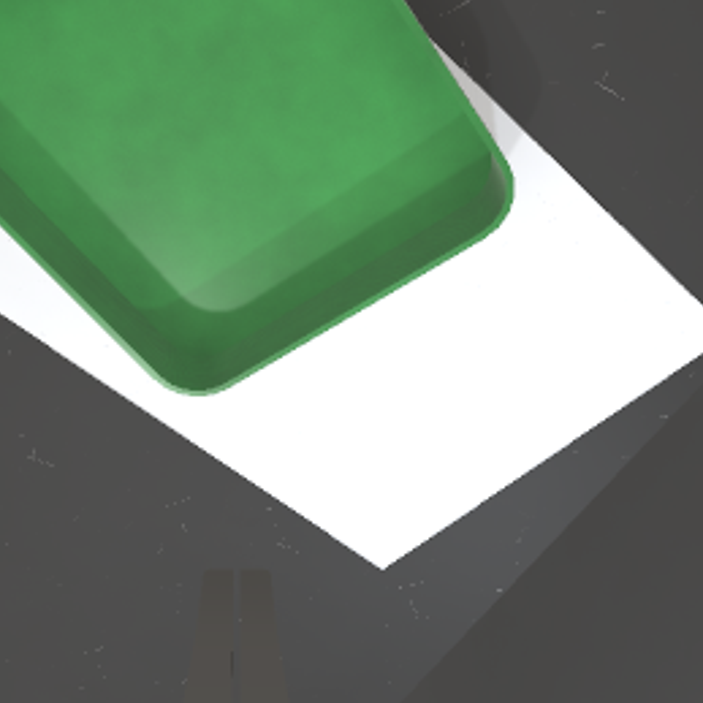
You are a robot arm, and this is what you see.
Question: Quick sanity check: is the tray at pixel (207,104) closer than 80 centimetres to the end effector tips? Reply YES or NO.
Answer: YES

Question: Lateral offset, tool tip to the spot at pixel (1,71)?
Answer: 12.8 centimetres to the left

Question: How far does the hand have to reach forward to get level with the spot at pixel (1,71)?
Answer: 34.2 centimetres

